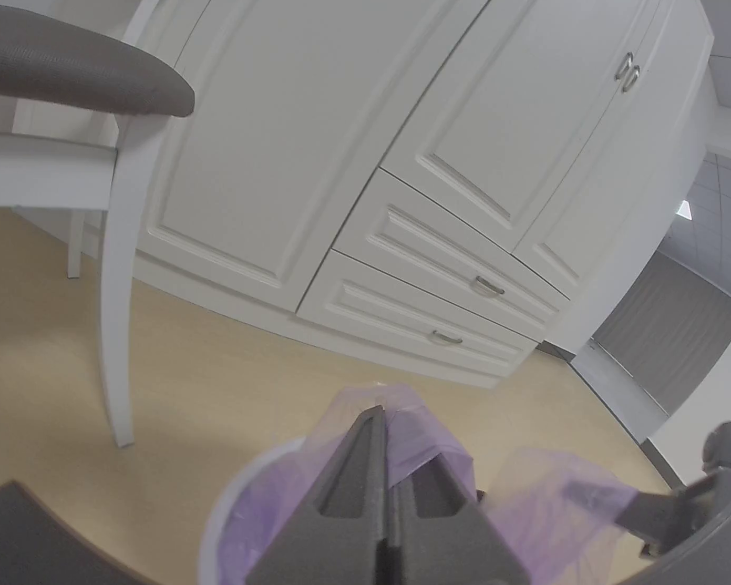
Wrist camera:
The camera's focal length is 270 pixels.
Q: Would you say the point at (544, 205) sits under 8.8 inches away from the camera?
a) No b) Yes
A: a) No
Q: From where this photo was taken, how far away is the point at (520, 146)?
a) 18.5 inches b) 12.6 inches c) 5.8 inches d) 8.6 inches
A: a) 18.5 inches
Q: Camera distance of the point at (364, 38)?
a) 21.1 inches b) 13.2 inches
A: b) 13.2 inches
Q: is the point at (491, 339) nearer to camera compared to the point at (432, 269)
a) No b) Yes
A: a) No
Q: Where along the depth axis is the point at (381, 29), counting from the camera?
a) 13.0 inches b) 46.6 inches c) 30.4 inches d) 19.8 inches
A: a) 13.0 inches
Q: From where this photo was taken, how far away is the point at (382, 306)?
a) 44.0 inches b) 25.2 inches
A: b) 25.2 inches
